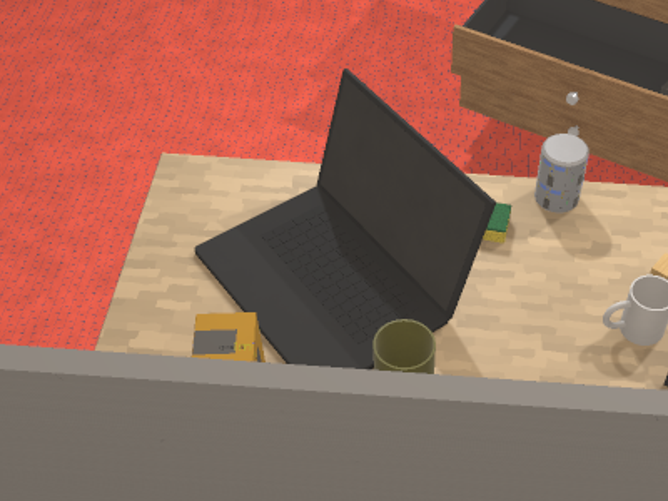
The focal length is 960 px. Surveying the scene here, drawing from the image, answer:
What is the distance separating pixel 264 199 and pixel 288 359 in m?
0.335

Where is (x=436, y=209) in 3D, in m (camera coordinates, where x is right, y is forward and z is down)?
(0.146, 1.368, -0.058)

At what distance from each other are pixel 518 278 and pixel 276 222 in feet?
1.285

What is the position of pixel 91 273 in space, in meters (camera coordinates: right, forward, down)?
(-0.575, 2.371, 0.057)

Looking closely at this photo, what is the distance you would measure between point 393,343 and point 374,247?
0.705ft

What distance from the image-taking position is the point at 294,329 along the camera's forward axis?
1.403 m

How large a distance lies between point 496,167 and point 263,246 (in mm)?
1188

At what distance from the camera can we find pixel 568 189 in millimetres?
1507

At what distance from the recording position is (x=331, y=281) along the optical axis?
1461mm

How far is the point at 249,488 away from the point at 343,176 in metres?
0.850

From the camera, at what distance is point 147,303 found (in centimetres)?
146.6

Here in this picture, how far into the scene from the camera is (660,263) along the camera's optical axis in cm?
144.9

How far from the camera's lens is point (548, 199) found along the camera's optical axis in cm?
153.2

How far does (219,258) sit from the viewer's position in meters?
1.504

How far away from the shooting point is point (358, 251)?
1.498 metres

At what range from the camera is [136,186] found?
256.3cm

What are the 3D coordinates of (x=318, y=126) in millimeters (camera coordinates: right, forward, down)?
(-41, 2690, -338)
